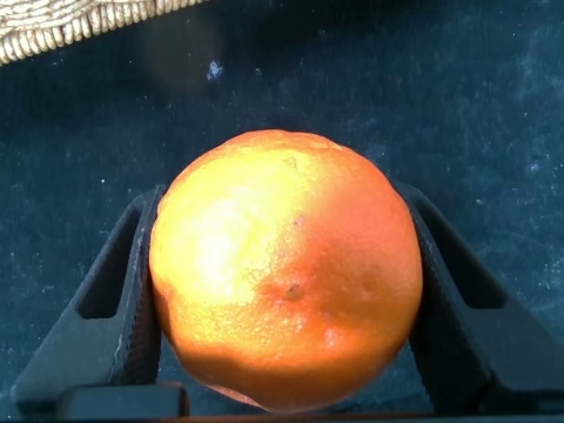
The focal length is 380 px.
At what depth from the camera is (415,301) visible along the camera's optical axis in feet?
0.28

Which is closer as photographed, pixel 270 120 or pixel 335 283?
pixel 335 283

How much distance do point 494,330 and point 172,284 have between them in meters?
0.07

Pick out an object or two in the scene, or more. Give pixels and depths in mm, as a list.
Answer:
- round orange (284,270): 74 mm

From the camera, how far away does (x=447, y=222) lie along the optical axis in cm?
10.6

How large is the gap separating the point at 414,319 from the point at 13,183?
13.7cm

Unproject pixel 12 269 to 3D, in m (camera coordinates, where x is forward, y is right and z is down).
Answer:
(0.132, -0.101, 0.022)

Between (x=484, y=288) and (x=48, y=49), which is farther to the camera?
(x=48, y=49)

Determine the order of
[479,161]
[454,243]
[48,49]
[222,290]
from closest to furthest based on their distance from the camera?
[222,290]
[454,243]
[48,49]
[479,161]

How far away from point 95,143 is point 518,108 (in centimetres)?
15.5

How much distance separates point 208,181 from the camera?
0.273ft

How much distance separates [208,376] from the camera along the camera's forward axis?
8.2 cm

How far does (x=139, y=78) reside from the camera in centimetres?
12.8

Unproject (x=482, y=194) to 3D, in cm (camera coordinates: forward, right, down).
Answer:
(15.2, 7.5, -0.6)

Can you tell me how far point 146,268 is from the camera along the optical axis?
0.09 metres

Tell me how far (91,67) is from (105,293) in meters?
0.08

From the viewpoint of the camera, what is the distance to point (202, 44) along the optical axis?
0.13 meters

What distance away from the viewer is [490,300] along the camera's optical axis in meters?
0.09
